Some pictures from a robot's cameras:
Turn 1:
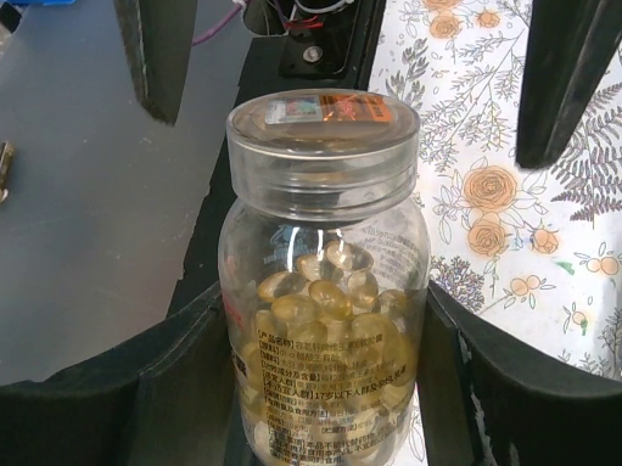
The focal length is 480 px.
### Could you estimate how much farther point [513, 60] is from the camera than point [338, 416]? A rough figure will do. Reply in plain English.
Estimated 29 cm.

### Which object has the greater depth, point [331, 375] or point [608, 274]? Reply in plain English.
Point [608, 274] is further.

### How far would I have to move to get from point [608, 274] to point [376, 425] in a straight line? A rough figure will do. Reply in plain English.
I get 27 cm.

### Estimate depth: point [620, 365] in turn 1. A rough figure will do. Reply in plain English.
27 cm.

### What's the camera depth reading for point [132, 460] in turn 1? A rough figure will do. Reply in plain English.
7 cm or so.

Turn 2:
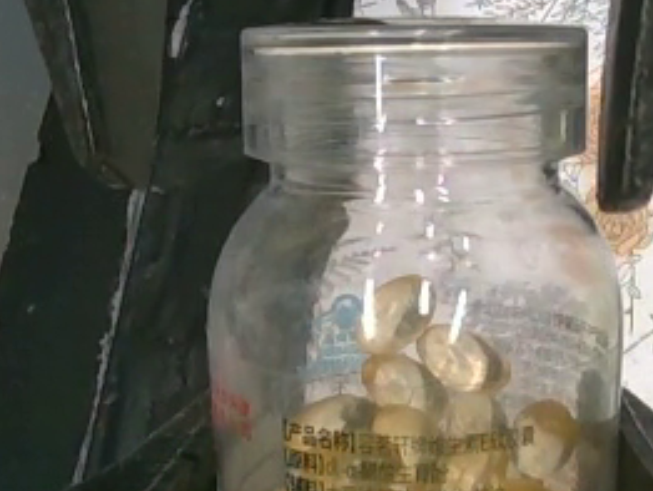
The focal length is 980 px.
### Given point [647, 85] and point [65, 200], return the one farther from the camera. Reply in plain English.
The farther one is point [65, 200].

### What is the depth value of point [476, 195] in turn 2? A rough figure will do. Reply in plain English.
Point [476, 195] in turn 2 sits about 10 cm away.

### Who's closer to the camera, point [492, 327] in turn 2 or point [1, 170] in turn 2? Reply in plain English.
Point [492, 327] in turn 2 is in front.

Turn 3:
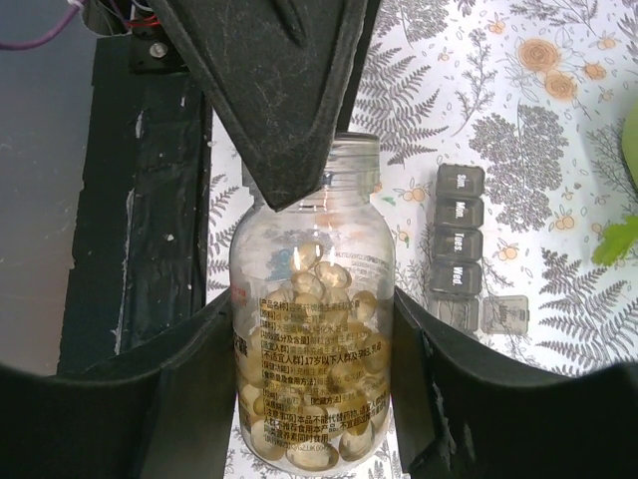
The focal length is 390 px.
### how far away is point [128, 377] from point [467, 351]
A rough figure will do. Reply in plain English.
Looks like 7 cm.

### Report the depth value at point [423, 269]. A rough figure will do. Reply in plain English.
Looks like 34 cm.

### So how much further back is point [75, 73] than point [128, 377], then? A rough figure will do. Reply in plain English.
About 36 cm.

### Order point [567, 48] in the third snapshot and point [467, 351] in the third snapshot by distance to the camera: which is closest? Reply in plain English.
Going with point [467, 351] in the third snapshot.

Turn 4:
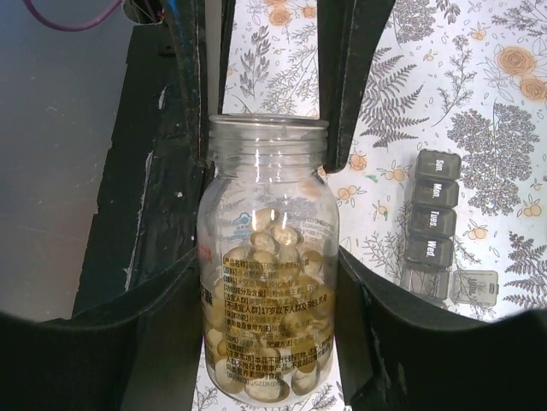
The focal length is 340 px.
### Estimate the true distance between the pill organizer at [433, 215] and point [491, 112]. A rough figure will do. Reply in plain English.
They're about 15 cm apart.

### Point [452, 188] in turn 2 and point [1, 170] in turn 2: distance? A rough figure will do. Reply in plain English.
37 cm

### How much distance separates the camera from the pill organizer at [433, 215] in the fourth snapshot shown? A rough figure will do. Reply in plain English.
Roughly 31 cm from the viewpoint.

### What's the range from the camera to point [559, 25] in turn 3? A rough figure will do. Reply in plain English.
Roughly 40 cm.

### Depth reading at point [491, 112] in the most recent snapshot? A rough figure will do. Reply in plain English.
36 cm from the camera.

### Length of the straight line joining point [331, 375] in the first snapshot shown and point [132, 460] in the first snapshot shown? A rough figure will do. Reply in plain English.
They're about 5 cm apart.

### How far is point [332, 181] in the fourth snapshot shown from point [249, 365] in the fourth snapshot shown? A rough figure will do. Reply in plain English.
Roughly 26 cm.

